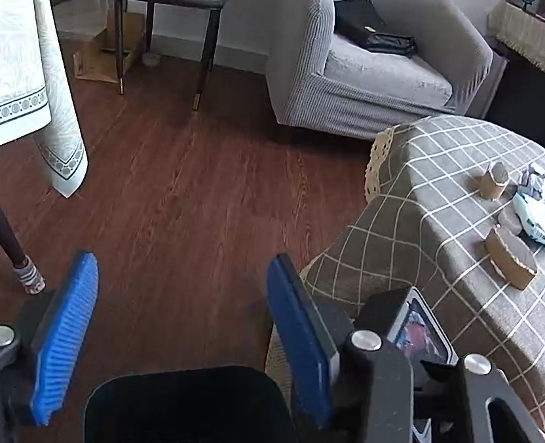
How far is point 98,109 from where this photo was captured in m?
1.28

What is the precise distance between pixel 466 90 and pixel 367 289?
3.639 feet

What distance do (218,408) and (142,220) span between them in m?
0.57

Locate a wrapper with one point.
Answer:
(541, 221)

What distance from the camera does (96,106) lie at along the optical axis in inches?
50.75

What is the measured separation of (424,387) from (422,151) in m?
0.39

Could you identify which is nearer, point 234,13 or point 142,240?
point 142,240

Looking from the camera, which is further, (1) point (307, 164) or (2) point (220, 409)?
(1) point (307, 164)

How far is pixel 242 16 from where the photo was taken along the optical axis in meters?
1.60

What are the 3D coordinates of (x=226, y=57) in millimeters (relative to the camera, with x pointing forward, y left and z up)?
(1739, 196, 748)

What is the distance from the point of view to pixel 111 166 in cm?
107.6

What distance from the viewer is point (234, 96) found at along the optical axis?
61.39 inches

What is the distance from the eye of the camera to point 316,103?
1.21 meters

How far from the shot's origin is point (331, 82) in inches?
45.54

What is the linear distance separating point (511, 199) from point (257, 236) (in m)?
0.70

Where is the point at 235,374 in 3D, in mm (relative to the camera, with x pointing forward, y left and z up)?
(457, 36, -183)

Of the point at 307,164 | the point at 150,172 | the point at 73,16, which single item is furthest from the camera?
the point at 73,16

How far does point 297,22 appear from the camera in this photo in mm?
1082
